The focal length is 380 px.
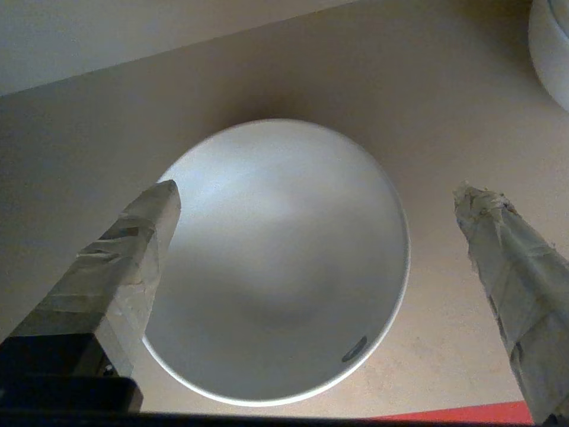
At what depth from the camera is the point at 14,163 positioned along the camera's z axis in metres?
0.297

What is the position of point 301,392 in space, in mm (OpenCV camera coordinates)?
(6, 63, 132)

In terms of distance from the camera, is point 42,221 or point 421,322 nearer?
point 421,322

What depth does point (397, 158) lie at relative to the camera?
228mm

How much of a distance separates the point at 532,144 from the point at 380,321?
0.493 ft

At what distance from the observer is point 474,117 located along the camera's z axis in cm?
22.6

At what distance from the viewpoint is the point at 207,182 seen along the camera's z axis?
0.658 feet

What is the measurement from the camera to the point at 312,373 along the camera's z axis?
142mm

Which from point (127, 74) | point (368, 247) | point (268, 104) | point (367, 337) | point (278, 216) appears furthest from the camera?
point (127, 74)

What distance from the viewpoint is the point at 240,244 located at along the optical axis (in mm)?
206

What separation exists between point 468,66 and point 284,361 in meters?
0.211

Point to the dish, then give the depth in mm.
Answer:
(277, 261), 203 mm

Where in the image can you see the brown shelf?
(447, 324)

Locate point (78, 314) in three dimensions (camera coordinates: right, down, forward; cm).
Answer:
(-4.2, 2.1, 7.9)

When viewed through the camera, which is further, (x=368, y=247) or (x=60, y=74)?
(x=60, y=74)

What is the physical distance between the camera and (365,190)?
0.171 meters

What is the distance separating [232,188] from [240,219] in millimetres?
18

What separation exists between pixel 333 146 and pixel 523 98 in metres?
0.134

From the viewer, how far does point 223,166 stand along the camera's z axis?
199mm
